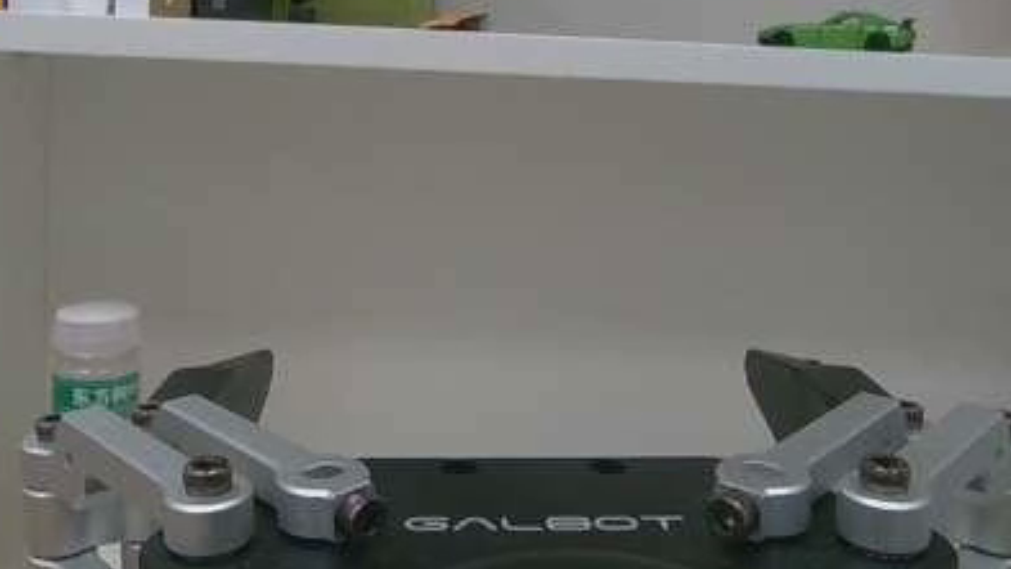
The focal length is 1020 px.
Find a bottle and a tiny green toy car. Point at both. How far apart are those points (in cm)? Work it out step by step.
Bottle: pixel (99, 359), depth ≈ 48.2 cm
Tiny green toy car: pixel (837, 29), depth ≈ 54.4 cm
Offset in the image plane ≈ 40.9 cm
Depth offset = 54.4 - 48.2 = 6.2 cm
Total distance = √(offset in the image plane² + depth offset²) = √(40.9² + 6.2²) = 41.4 cm
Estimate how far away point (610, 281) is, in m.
0.71
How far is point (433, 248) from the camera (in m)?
0.70
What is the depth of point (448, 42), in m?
0.45
